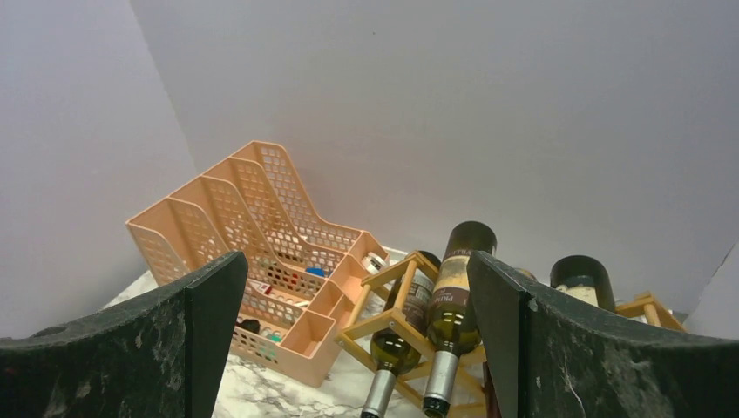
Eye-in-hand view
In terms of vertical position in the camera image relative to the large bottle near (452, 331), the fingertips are further up.
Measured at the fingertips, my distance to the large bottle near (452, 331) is 343 mm.
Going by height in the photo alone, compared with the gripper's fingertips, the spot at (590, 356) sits lower.
